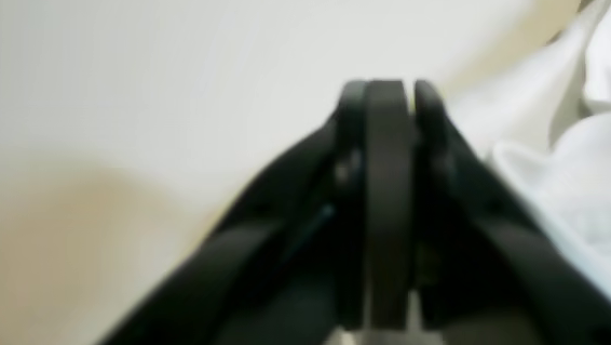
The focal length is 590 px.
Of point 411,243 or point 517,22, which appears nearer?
point 411,243

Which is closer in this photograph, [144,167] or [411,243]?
[411,243]

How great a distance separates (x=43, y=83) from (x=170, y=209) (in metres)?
0.05

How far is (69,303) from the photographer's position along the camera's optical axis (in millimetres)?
174

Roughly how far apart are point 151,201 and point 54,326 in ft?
0.14

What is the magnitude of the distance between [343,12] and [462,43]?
0.04m

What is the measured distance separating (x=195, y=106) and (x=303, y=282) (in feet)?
0.34

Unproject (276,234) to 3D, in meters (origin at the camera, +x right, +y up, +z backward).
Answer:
(-0.004, -0.008, -0.083)

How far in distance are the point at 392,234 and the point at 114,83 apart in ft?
0.38

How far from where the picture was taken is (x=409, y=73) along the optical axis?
184 mm

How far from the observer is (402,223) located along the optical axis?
0.319 ft

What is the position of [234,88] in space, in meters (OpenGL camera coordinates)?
(-0.021, 0.026, -0.182)

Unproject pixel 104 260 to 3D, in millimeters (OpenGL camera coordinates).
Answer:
(-56, -24, -176)

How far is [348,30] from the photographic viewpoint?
0.608ft

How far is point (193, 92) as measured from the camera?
0.598 feet

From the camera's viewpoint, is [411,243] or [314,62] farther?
[314,62]

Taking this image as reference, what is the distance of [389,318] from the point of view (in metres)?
0.10

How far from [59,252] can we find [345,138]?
0.11m

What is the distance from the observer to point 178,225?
6.97 inches

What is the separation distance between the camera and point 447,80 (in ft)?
0.60

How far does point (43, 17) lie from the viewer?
185mm
